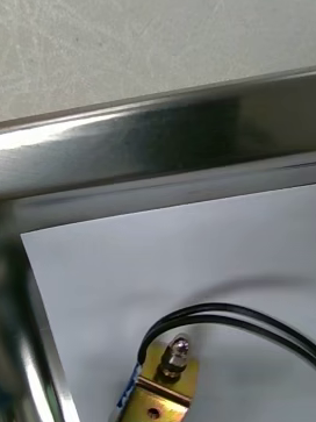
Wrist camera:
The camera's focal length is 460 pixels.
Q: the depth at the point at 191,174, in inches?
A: 3 inches
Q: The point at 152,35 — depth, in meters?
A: 0.10 meters
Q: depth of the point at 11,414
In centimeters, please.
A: 11 centimeters
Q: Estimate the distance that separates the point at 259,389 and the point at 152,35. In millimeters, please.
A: 89 millimeters
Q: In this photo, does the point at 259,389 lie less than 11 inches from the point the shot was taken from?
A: yes
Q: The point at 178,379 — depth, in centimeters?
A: 10 centimeters
